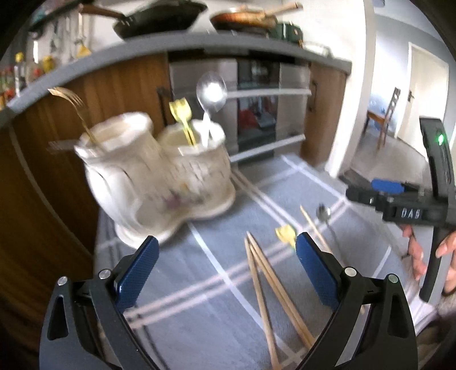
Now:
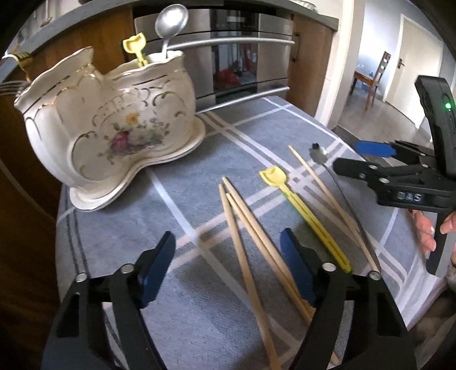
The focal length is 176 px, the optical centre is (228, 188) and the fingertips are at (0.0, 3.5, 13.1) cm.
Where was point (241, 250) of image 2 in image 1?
[258, 287]
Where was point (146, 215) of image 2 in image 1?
[187, 257]
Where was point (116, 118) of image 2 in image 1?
[173, 185]
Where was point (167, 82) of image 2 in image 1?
[212, 158]
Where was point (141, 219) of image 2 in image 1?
[183, 259]
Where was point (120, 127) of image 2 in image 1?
[175, 191]
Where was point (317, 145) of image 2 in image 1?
[323, 207]
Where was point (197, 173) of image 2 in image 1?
[228, 228]
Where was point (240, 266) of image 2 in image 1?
[257, 298]
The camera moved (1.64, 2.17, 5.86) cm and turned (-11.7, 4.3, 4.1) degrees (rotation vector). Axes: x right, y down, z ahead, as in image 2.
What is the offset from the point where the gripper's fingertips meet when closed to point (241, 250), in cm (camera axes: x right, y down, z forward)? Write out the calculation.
Same point in image 1: (258, 287)
Lens distortion: too large to triangulate
Depth by eye: about 13.6 cm
Right of the camera: about 1.1 cm
Down from the camera: about 5.0 cm
From the fingertips = (right, down, depth) - fingertips = (1.1, 5.0, 13.6) - (0.0, 3.5, 13.1) = (1.1, 1.5, 0.5) cm
Between the fingers? maybe
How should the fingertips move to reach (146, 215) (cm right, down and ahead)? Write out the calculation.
Same point in image 1: (187, 257)
Lens distortion: too large to triangulate
Depth by eye: about 15.7 cm
Right of the camera: about -7.9 cm
Down from the camera: about 2.6 cm
From the fingertips = (right, down, depth) - fingertips = (-7.9, 2.6, 15.7) - (0.0, 3.5, 13.1) = (-7.9, -0.9, 2.6) cm
Between the fingers? no
